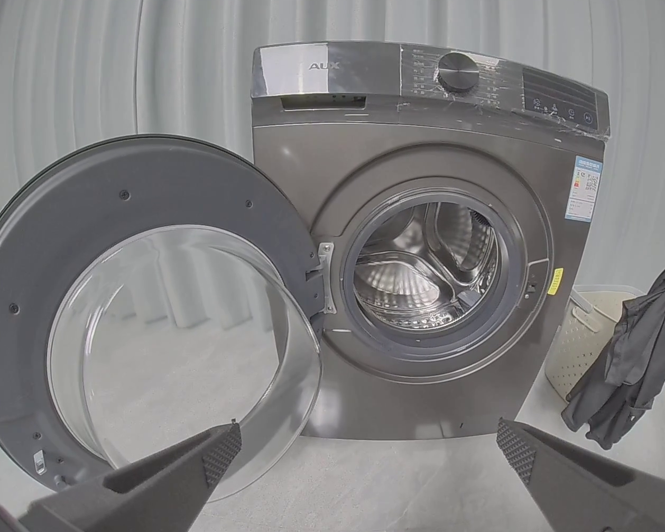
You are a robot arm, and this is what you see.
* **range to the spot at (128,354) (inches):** 38.0
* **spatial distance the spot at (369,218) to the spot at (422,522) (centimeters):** 64.5
